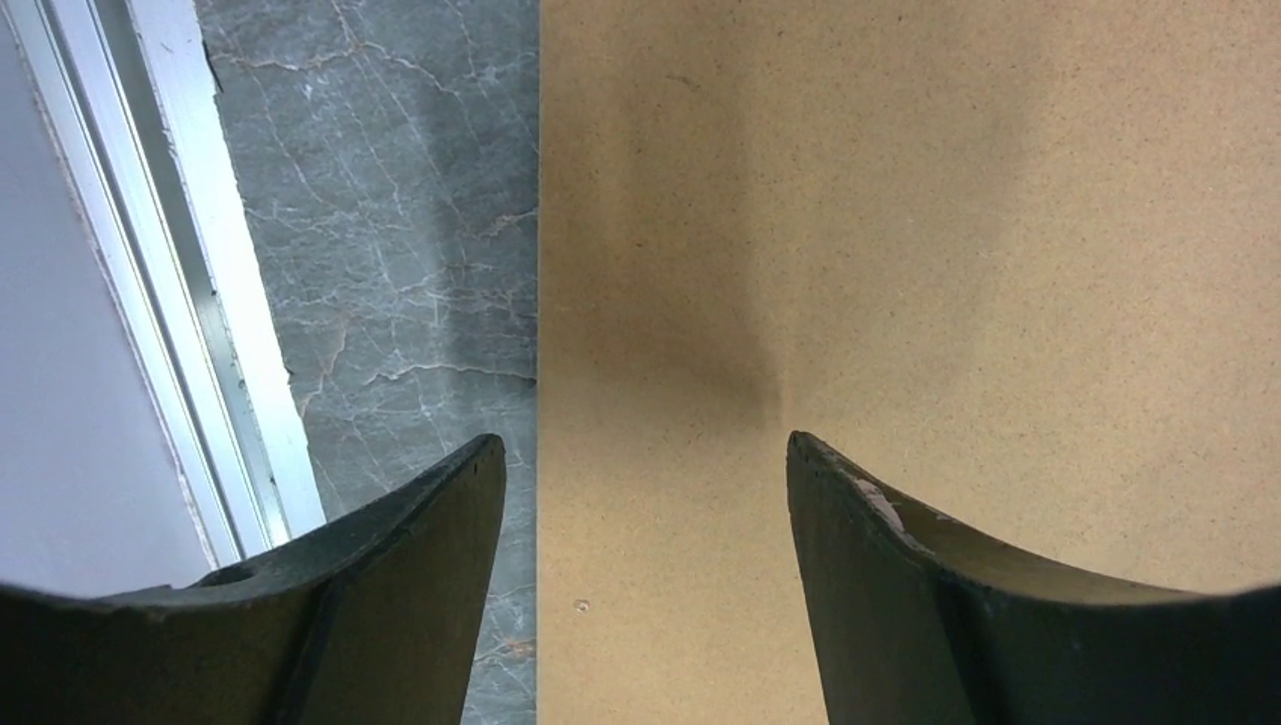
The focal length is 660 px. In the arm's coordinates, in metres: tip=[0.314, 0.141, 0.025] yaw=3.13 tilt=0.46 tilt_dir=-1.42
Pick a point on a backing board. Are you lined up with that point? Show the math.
Backing board: at (907, 227)
Spot straight below the gripper: (647, 412)
Gap right in the image ≈ 0.056 m
Gap up in the image ≈ 0.048 m
Image right, in the arm's axes = (cos(yaw), sin(yaw)) = (cos(3.13), sin(3.13)) = (-1.000, 0.012)
Image up, in the arm's axes = (-sin(yaw), cos(yaw)) = (-0.012, -1.000)
Move = gap right × image right + gap up × image up = 0.056 × (-1.000, 0.012) + 0.048 × (-0.012, -1.000) = (-0.057, -0.047) m
Goal = tip + move = (0.314, 0.141) + (-0.057, -0.047) = (0.257, 0.094) m
Distance to move = √((-0.057)² + (-0.047)²) = 0.074 m
Lined up (within 0.02 m)? 0.074 ≥ 0.02, so no
